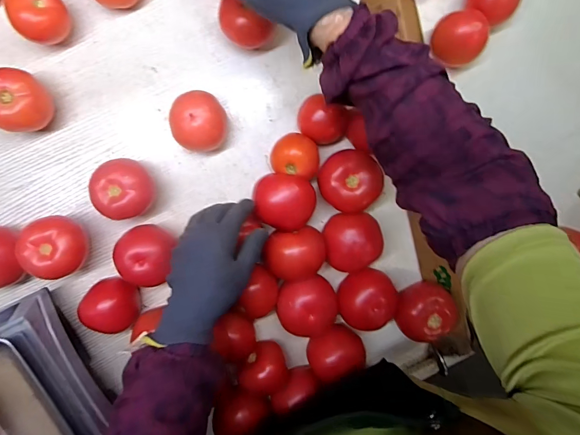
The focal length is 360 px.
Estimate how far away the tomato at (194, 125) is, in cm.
43.2
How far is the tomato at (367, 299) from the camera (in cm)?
47.6
